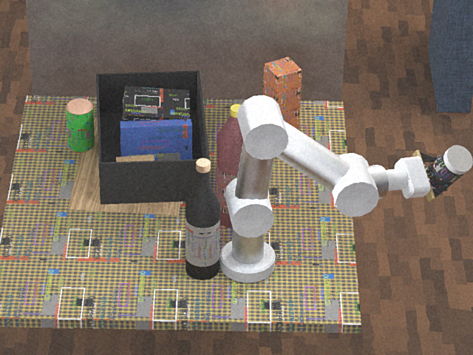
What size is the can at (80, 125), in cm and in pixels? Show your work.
Actual span ≈ 13.3 cm
Opposite edges: (79, 98), (81, 151)
Span in the image = sqrt((81 - 79)^2 + (151 - 98)^2) = 53 px
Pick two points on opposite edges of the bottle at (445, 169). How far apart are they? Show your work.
Actual span ≈ 11.1 cm
Opposite edges: (430, 183), (468, 151)
Span in the image = sqrt((468 - 430)^2 + (183 - 151)^2) = 50 px
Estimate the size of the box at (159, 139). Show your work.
Actual span ≈ 17.2 cm
Opposite edges: (120, 141), (191, 139)
Span in the image = sqrt((191 - 120)^2 + (141 - 139)^2) = 71 px
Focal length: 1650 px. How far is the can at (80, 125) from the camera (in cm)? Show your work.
Depth = focal length * actual span / span in the image = 1650 * 13.3 / 53 = 414.1 cm
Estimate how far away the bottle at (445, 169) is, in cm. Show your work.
Depth = focal length * actual span / span in the image = 1650 * 11.1 / 50 = 366.3 cm
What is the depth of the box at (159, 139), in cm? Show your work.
Depth = focal length * actual span / span in the image = 1650 * 17.2 / 71 = 399.7 cm
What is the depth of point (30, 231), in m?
3.820
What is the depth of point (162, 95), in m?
4.057
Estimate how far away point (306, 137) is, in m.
3.509
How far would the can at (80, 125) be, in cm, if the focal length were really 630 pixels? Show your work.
Depth = focal length * actual span / span in the image = 630 * 13.3 / 53 = 158.1 cm
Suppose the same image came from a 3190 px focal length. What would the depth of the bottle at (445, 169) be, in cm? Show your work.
Depth = focal length * actual span / span in the image = 3190 * 11.1 / 50 = 708.2 cm
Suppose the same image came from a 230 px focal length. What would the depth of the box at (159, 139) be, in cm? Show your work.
Depth = focal length * actual span / span in the image = 230 * 17.2 / 71 = 55.7 cm
